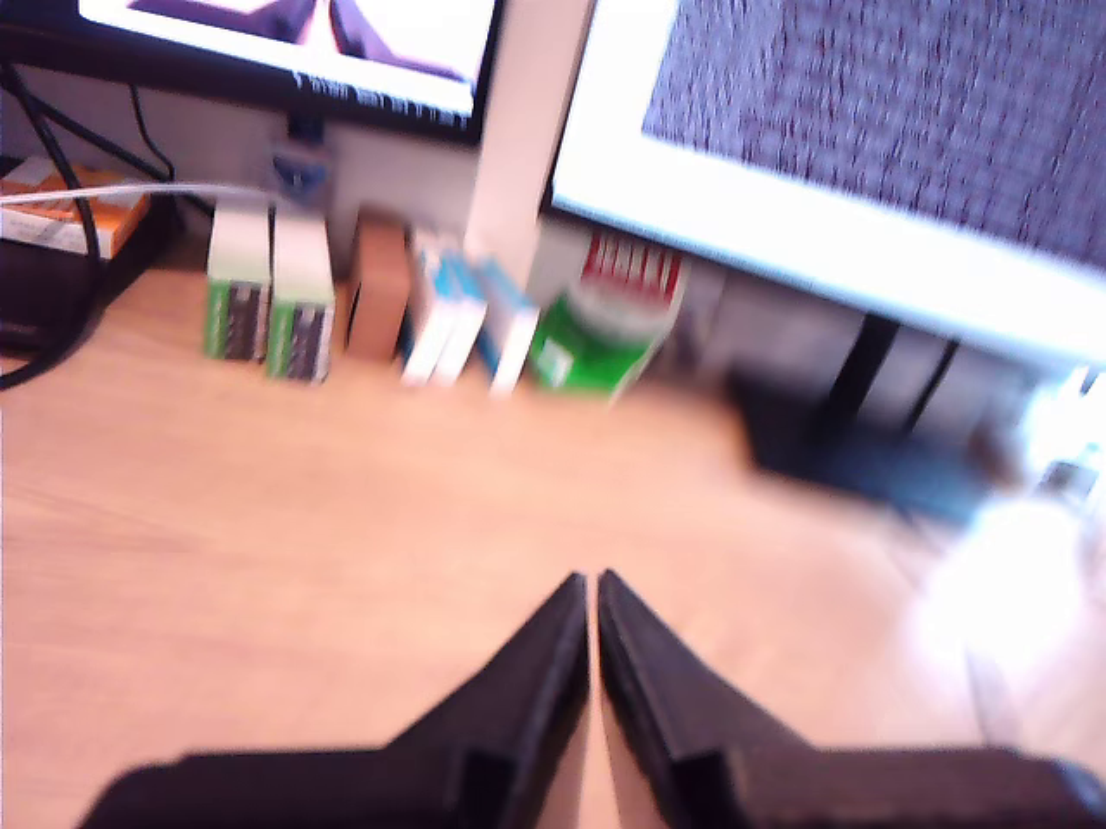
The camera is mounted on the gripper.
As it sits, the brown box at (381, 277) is 5.3cm tall.
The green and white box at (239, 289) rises 5.0cm from the table.
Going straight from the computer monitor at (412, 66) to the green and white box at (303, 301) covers 17.1cm.
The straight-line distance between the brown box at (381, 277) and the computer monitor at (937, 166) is 33.4cm.
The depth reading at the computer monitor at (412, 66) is 47.9cm.
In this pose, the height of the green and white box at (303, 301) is 4.9cm.
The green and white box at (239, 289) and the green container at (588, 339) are 25.3cm apart.
